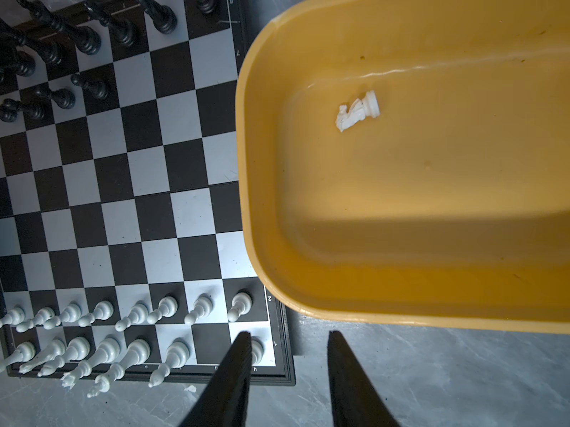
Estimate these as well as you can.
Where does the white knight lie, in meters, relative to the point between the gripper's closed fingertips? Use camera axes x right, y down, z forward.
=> (0.051, -0.116, 0.079)
